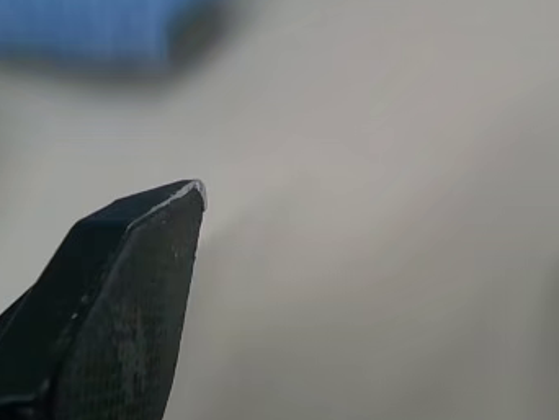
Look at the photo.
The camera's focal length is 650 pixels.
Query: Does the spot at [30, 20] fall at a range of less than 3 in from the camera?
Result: Nope.
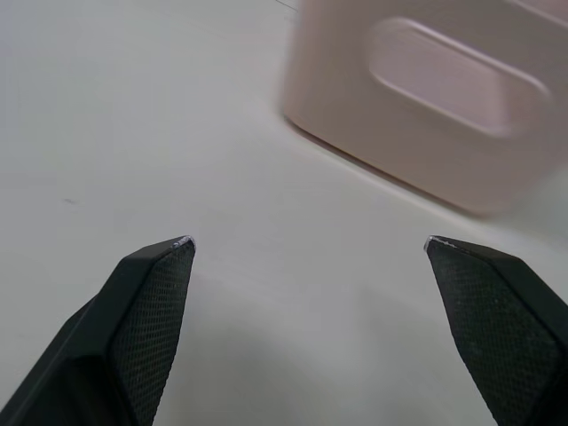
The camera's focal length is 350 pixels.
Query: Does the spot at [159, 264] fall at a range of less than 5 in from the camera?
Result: Yep.
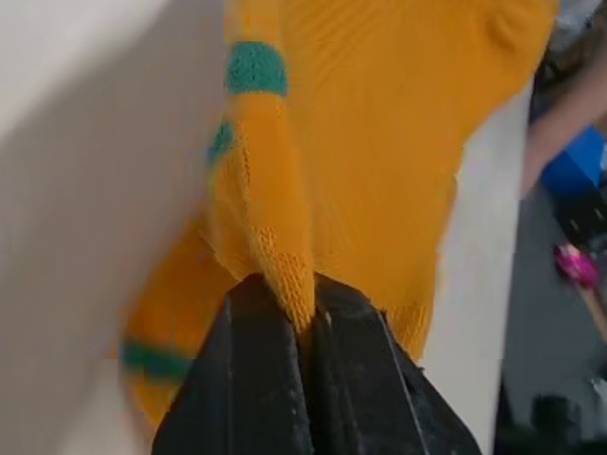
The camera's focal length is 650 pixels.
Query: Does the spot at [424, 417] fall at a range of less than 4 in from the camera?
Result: Yep.
